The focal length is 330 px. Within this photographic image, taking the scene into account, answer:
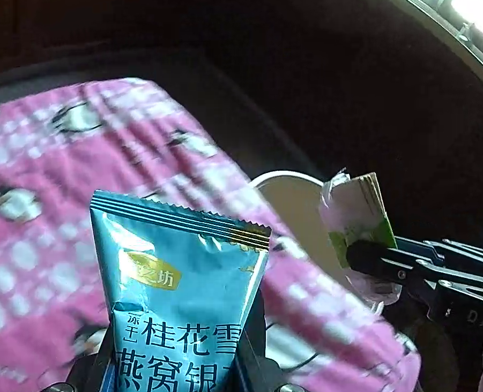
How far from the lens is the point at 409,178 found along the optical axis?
40.16 inches

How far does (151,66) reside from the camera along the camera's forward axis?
4.580 feet

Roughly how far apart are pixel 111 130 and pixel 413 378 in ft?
1.167

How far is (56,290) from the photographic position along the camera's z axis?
0.636 ft

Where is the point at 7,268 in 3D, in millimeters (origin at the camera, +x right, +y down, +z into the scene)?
(-163, 46, 186)

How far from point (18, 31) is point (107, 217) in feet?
4.000

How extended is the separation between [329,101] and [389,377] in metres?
1.088

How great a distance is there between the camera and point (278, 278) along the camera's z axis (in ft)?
0.856

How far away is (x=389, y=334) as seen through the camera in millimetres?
249

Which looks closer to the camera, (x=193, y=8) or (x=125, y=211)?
(x=125, y=211)

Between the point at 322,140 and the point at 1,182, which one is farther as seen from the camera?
the point at 322,140

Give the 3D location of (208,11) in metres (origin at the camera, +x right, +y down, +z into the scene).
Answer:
(-0.109, -0.881, 1.394)

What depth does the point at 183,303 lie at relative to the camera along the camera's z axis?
0.309ft

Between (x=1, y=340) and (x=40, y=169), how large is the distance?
152mm

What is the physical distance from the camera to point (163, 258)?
0.325 ft

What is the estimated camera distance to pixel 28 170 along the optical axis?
242 millimetres

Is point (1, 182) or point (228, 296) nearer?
point (228, 296)
